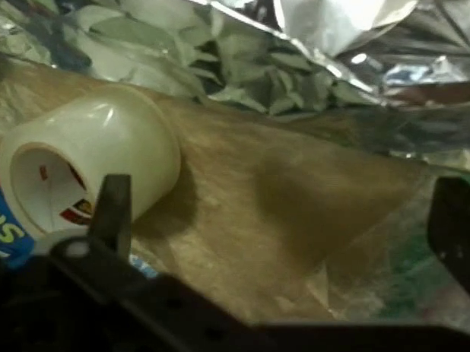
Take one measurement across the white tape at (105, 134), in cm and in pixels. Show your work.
Real span ≈ 7.3 cm
Edge pixels: (8, 204), (171, 129)
Span in the image = √((171 - 8)² + (204 - 129)²) = 179 px
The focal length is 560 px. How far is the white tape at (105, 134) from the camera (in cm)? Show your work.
Depth = focal length × real span / span in the image = 560 × 7.3 / 179 = 22.8 cm
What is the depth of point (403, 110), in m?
0.15
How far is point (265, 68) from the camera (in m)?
0.17
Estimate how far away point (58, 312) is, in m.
0.11
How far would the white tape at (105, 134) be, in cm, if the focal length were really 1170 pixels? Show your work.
Depth = focal length × real span / span in the image = 1170 × 7.3 / 179 = 47.7 cm
